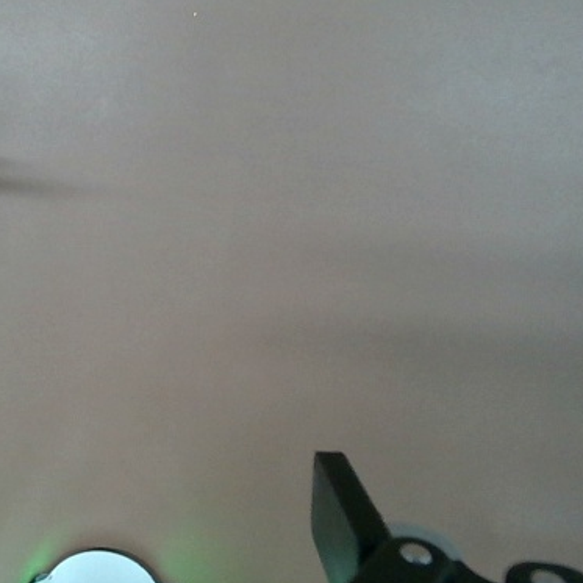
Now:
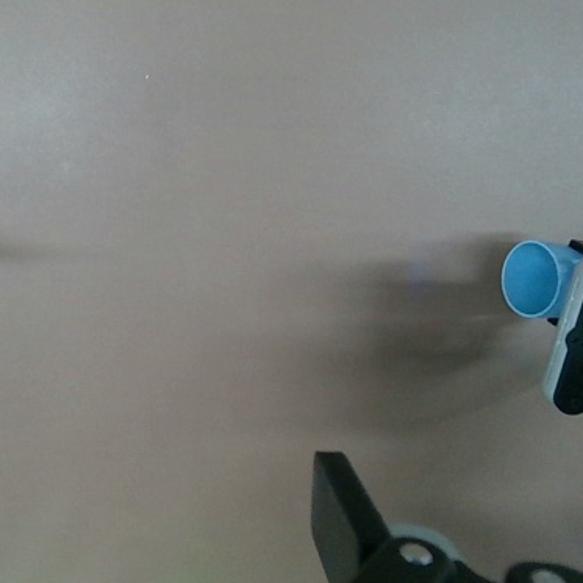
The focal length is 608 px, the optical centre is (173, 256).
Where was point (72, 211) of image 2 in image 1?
[107, 150]
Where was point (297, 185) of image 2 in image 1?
[340, 137]
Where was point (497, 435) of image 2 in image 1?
[516, 403]
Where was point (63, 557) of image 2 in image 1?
[76, 493]
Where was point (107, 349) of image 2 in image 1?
[133, 292]
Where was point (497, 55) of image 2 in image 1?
[561, 15]
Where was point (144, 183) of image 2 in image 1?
[183, 125]
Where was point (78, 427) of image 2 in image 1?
[99, 368]
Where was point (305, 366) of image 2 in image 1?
[331, 322]
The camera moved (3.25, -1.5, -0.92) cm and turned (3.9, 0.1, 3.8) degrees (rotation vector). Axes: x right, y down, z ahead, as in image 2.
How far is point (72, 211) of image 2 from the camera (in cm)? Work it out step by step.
Match in image 1: (107, 150)
Lens distortion: small
With the camera's turn undone = (107, 150) rotated by (-3.9, -0.1, -3.8) degrees = (101, 197)
Disparity in x = 101 - 72 = 29 px
Pixels from centre = 101 - 173 = -72 px
Depth = (focal length * move right - pixels from centre * move ahead) / disparity = (608 * 3.25 - (-72) * (-0.92)) / 29 = (1976 - 66.24) / 29 = 1909.76 / 29 = 65.9 cm
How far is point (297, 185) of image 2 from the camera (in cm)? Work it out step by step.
Match in image 1: (340, 137)
Lens distortion: small
With the camera's turn undone = (340, 137) rotated by (-3.9, -0.1, -3.8) degrees = (330, 169)
Disparity in x = 330 - 297 = 33 px
Pixels from centre = 330 - 173 = 157 px
Depth = (focal length * move right - pixels from centre * move ahead) / disparity = (608 * 3.25 - 157 * (-0.92)) / 33 = (1976 - (-144.44)) / 33 = 2120.44 / 33 = 64.3 cm
